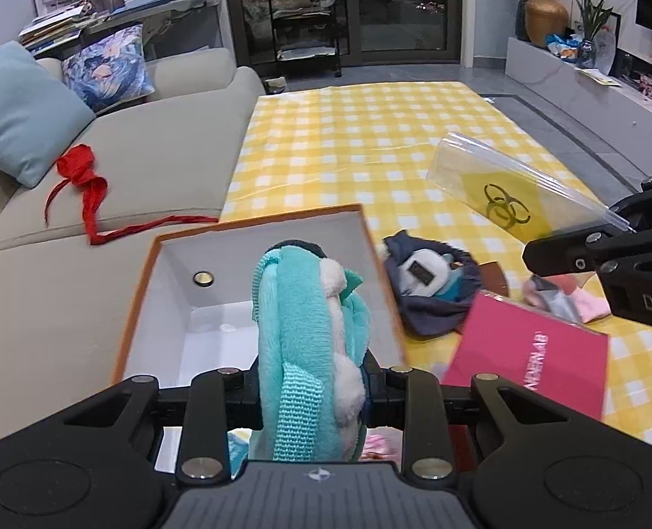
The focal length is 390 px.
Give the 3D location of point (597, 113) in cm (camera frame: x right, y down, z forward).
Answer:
(147.0, -80.9, 162.9)

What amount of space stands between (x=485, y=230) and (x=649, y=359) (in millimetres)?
293

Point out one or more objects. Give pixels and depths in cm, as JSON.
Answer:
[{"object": "pink card sleeve", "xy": [526, 357], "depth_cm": 24.3}, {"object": "red ribbon", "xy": [80, 178], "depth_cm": 67.5}, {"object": "beige sofa", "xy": [28, 278], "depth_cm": 51.1}, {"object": "teal plush toy", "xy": [309, 351], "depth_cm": 9.7}, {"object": "open orange-rimmed box", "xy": [224, 317], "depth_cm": 44.4}, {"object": "yellow checked tablecloth", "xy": [369, 141], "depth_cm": 74.5}]

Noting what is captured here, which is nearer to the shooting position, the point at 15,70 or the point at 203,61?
the point at 15,70

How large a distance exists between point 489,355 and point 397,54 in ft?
9.44

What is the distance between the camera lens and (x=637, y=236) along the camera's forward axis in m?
0.11

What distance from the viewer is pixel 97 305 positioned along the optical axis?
460 mm

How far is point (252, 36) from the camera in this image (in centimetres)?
237.3

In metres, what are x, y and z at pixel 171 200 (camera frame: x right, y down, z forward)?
(-0.268, -0.111, 0.642)

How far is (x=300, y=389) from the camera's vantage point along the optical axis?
0.296 ft

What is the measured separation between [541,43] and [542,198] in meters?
2.64

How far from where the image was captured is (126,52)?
1.06 metres

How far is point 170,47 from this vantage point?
2.17 m

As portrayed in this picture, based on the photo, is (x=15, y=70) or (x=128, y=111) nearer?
(x=15, y=70)

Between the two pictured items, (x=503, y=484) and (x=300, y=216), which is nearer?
(x=503, y=484)

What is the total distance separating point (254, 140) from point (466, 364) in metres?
0.68

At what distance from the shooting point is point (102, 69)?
1.03 m

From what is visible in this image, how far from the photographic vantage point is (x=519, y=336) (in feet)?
0.84
